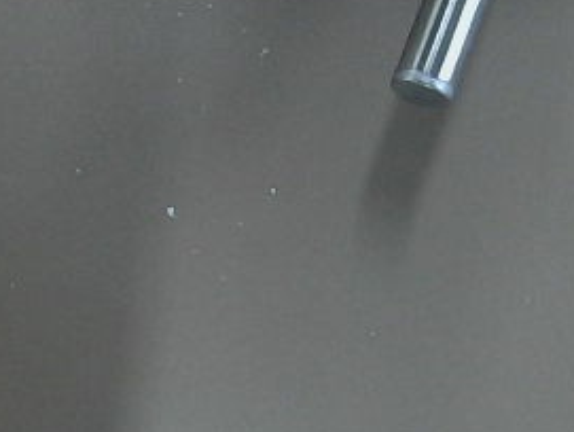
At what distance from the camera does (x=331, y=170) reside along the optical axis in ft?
1.16

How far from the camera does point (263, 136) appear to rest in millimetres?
354

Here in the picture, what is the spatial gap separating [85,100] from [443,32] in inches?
5.08

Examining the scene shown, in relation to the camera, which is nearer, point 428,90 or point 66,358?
point 428,90

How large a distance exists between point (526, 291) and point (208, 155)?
4.76 inches

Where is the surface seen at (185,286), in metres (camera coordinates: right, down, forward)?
(-0.036, 0.026, 0.351)

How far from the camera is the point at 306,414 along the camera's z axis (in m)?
0.35

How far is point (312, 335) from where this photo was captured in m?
0.35

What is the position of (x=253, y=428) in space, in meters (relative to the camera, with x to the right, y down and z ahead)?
(-0.012, 0.076, 0.351)

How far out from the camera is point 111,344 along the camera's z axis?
13.73 inches

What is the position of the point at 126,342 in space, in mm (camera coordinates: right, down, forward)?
(-58, 46, 349)

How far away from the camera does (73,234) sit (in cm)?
34.9

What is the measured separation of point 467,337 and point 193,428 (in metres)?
0.10

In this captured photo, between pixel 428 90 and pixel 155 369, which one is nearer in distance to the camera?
pixel 428 90

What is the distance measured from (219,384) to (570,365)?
12.2cm

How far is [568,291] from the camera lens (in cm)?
35.8

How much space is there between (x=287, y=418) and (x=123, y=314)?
69 millimetres

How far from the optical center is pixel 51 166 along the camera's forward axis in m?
0.35

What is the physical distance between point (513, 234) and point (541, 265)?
0.048 feet

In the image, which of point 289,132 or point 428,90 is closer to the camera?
point 428,90

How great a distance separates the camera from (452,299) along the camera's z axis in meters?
0.36
